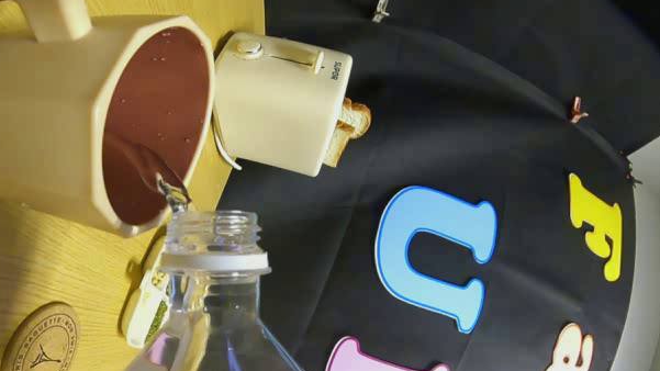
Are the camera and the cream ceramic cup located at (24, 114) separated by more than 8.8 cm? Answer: No.
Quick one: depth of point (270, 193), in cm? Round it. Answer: 72 cm.
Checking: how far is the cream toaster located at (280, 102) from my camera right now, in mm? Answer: It's about 388 mm away.
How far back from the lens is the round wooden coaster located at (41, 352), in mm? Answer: It's roughly 145 mm from the lens.
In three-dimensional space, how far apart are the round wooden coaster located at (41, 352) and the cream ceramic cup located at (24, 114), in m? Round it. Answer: 0.20 m
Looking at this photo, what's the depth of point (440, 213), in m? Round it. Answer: Roughly 0.79 m.
